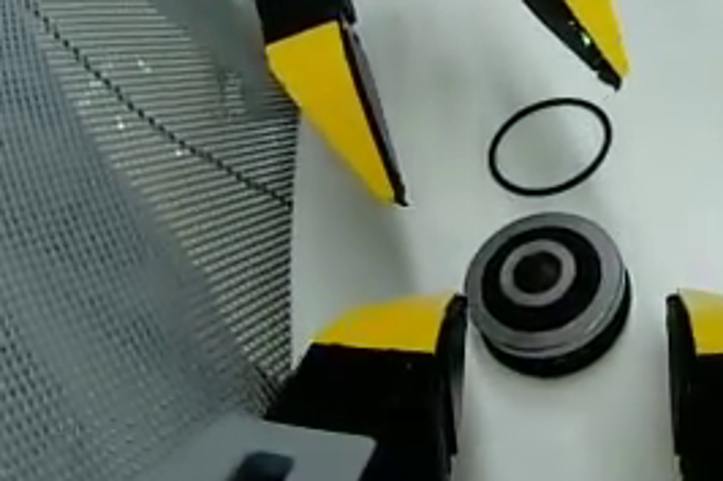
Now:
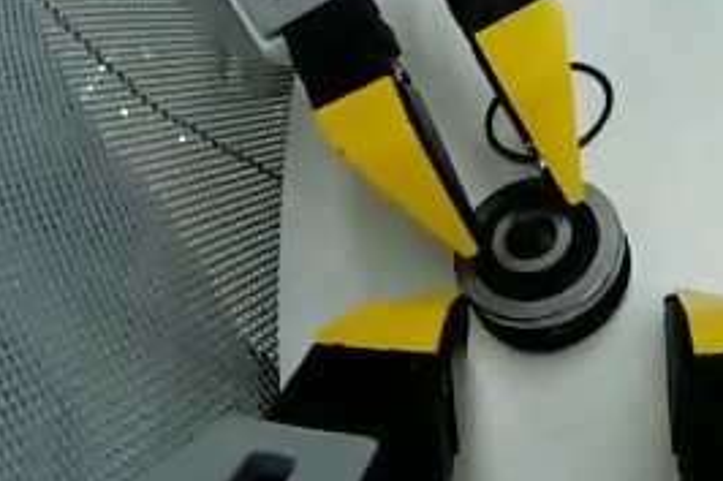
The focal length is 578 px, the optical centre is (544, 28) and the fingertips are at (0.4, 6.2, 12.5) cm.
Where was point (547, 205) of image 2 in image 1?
[552, 240]
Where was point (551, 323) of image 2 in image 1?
[555, 353]
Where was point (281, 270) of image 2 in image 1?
[292, 296]
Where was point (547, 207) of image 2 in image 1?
[552, 243]
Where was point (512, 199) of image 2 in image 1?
[520, 236]
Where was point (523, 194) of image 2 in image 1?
[530, 231]
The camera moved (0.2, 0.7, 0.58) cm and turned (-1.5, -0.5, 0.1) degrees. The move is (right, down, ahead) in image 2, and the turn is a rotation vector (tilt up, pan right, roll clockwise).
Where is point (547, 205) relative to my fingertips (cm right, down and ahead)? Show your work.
Match in image 1: (552, 240)
Lens distortion: too large to triangulate
Depth ≈ 13.2 cm
Right of the camera ≈ 0.1 cm
Down from the camera ≈ 4.2 cm
From the fingertips = (right, down, depth) - fingertips = (0.1, 4.2, 13.2) - (0.4, 6.2, 12.5) = (-0.3, -2.0, 0.7) cm
Would closing now pinch that exact spot? no
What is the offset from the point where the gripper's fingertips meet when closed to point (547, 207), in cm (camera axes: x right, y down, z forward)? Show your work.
Match in image 1: (552, 243)
Lens distortion: too large to triangulate
Depth ≈ 13.2 cm
Right of the camera ≈ 0.1 cm
Down from the camera ≈ 4.3 cm
From the fingertips = (right, down, depth) - fingertips = (0.1, 4.3, 13.2) - (0.4, 6.2, 12.5) = (-0.3, -1.9, 0.7) cm
Would closing now pinch that exact spot? no
